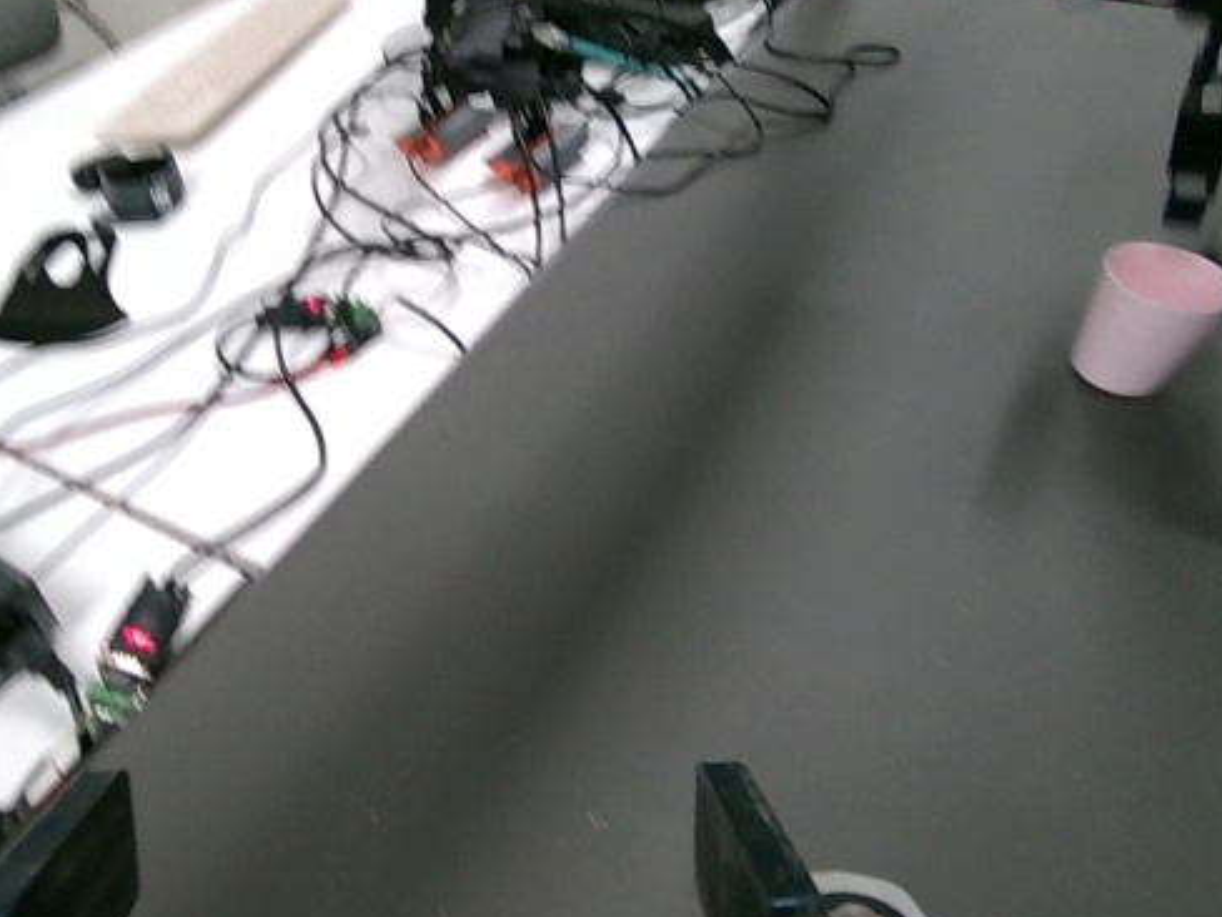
> Looking at this picture, how long is the cup at column 1158, row 301?
[A] 47.6 centimeters
[B] 4.6 centimeters
[C] 21.9 centimeters
[D] 10.0 centimeters
D
